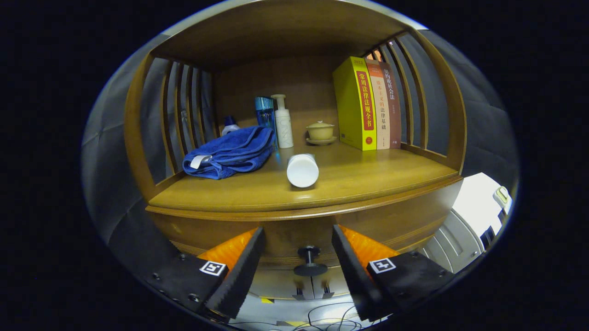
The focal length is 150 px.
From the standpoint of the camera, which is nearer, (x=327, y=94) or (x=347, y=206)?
(x=347, y=206)

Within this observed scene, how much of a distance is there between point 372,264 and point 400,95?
42.4cm

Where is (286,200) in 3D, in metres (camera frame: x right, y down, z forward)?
(-0.013, 0.035, 0.160)

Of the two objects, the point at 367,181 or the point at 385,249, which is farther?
the point at 367,181

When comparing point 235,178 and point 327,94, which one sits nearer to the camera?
point 235,178

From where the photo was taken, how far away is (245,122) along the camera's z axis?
1.487 feet

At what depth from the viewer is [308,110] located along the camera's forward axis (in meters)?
0.445

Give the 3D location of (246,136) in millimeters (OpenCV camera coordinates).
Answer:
(-104, -80, 280)

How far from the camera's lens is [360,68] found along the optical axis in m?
0.250

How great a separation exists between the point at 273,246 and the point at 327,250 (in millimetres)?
64

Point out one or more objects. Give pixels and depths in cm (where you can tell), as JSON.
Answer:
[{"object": "blue towel", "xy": [230, 151], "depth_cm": 24.6}, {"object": "small bottle", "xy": [229, 124], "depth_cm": 41.8}, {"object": "small dark spool-shaped drawer knob", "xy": [308, 260]}]

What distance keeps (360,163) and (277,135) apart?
281 mm

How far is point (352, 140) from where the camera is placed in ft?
1.255

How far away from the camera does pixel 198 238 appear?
15.3 cm

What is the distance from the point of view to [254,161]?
250 mm

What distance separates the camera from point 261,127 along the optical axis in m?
0.322

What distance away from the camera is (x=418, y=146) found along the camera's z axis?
26.8 cm

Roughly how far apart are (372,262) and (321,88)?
514mm
